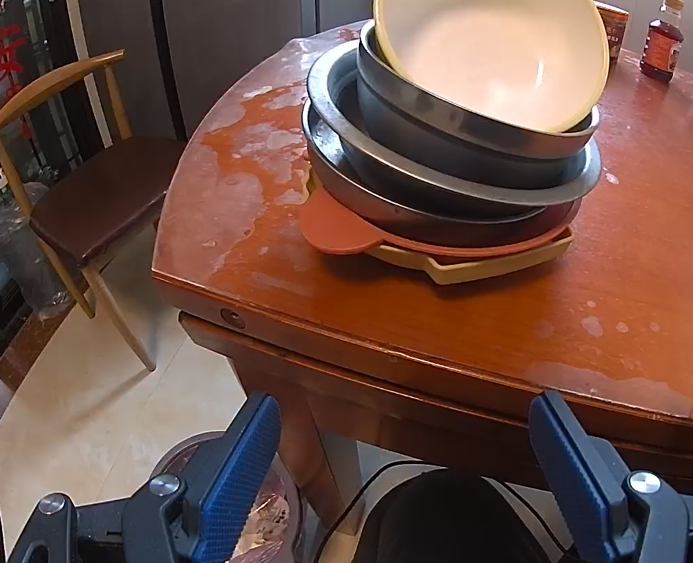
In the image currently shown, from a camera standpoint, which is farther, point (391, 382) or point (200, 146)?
point (200, 146)

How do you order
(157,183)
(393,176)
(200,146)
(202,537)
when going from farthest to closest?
(157,183)
(200,146)
(393,176)
(202,537)

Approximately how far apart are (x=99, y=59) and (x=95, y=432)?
96.0 cm

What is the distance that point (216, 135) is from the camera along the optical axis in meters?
0.323

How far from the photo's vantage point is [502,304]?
0.613ft

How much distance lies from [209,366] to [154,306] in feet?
1.035

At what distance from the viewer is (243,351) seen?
0.726 feet

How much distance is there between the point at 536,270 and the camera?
0.659ft

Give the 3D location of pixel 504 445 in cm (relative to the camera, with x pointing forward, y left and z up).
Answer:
(19.1, -7.7, -8.3)

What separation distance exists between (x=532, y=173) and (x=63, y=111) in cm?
172.4

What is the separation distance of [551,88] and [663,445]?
18.2 centimetres

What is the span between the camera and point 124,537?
0.060 meters

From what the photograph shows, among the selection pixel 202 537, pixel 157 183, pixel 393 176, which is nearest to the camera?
pixel 202 537

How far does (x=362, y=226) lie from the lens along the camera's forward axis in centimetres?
17.7

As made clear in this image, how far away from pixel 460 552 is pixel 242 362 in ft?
0.796

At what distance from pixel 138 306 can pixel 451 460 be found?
4.007 feet

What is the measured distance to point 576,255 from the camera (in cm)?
20.7

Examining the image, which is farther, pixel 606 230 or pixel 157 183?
pixel 157 183

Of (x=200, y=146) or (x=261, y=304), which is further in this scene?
(x=200, y=146)

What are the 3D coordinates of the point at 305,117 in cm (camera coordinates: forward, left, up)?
(18.8, 2.1, 7.6)

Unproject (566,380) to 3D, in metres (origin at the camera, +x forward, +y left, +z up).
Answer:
(0.156, -0.090, -0.042)

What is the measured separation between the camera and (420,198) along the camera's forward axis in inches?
6.01

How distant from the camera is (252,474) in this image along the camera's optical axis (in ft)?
0.311
